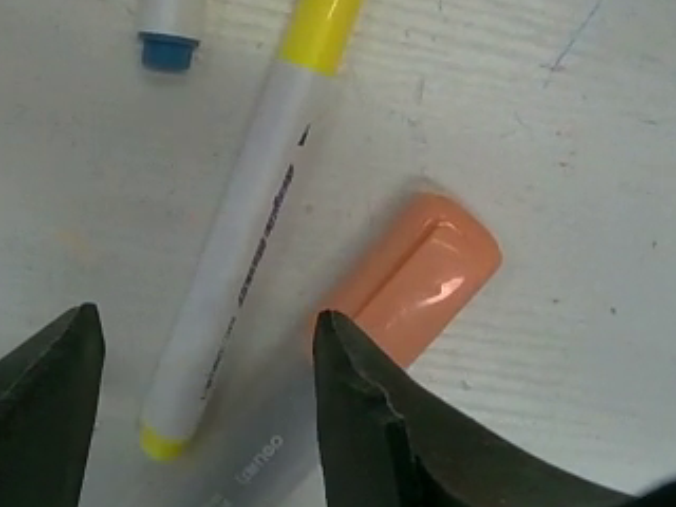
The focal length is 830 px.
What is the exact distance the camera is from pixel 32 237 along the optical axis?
0.178 metres

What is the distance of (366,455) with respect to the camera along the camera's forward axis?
3.66 inches

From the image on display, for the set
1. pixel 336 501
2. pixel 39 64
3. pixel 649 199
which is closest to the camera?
pixel 336 501

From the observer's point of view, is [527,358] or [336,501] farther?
[527,358]

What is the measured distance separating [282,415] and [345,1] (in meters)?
0.092

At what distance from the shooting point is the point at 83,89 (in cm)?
17.3

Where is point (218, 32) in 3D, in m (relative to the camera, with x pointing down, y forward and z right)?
(-0.047, 0.174, -0.026)

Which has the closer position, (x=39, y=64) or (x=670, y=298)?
(x=39, y=64)

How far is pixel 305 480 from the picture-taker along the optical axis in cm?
19.7

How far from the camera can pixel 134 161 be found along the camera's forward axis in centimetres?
17.7

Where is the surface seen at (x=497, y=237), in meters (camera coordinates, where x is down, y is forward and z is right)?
(-0.004, 0.193, 0.036)

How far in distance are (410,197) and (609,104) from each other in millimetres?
48

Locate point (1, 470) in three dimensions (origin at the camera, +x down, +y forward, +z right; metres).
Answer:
(0.023, 0.085, -0.036)

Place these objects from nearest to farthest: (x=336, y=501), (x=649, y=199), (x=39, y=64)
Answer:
(x=336, y=501), (x=39, y=64), (x=649, y=199)

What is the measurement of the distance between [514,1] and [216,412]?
114 millimetres

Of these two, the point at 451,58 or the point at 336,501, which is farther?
the point at 451,58

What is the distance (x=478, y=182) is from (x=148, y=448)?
0.315 feet

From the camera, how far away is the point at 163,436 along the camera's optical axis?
18.5 centimetres

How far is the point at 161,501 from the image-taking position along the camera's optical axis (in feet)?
0.638

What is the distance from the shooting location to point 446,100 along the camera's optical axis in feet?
0.605

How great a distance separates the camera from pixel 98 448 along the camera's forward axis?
19.0 cm

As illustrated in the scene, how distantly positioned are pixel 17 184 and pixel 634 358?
0.148 metres

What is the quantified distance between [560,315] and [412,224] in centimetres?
4.7
